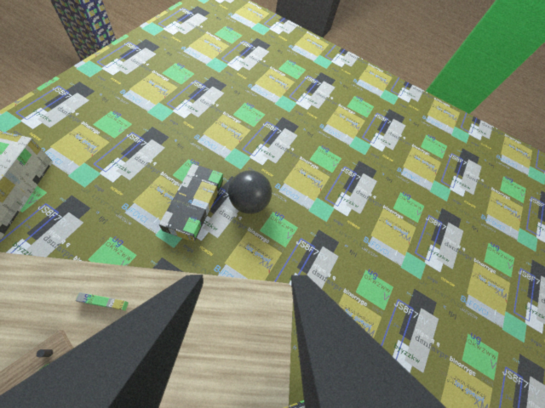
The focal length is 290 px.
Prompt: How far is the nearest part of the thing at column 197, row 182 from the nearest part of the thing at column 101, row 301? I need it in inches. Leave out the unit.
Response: 4

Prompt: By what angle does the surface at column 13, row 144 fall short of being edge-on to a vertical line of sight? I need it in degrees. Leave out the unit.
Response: 90

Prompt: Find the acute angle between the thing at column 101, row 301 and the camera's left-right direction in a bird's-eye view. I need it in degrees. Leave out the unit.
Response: 9

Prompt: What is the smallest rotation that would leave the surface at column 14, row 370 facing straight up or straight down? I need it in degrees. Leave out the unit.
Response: 0

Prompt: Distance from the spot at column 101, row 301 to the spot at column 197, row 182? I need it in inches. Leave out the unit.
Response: 8

